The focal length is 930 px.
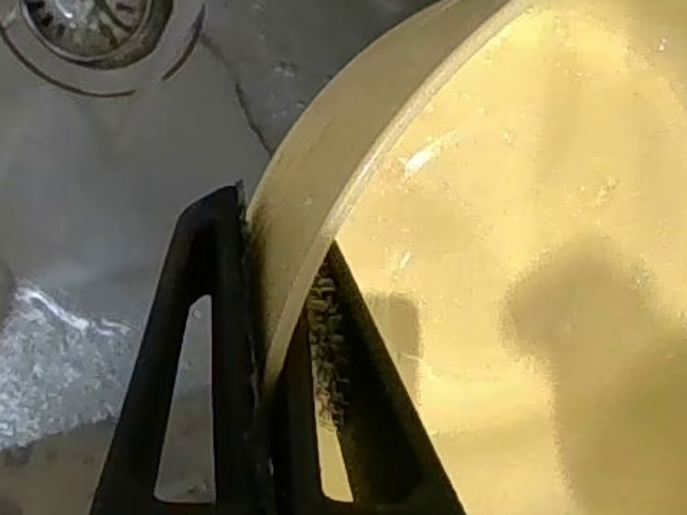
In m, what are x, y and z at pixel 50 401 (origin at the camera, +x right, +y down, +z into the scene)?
(-0.136, 0.067, 0.414)

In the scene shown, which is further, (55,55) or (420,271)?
(55,55)

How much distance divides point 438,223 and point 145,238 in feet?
0.959

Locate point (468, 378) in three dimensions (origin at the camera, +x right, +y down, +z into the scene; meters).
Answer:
(0.021, 0.022, 0.175)

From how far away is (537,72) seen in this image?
16.1 cm

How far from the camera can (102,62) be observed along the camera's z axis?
44.1cm

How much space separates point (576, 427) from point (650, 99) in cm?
5.8

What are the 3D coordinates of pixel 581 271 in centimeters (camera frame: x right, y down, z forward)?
(4.1, 0.2, 17.6)

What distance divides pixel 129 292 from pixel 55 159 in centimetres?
7.2

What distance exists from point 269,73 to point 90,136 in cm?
9.9

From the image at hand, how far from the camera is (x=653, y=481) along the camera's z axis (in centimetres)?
17.1

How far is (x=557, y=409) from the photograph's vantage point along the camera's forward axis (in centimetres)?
17.8

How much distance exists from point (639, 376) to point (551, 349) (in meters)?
0.015

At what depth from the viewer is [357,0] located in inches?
19.72

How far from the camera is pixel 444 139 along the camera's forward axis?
163 mm

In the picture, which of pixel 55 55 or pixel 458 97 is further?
pixel 55 55

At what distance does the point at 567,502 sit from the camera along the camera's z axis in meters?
0.175

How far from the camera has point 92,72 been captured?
43.7 cm

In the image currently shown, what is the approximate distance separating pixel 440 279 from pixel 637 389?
1.57 inches

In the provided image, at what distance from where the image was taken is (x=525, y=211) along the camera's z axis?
171 millimetres
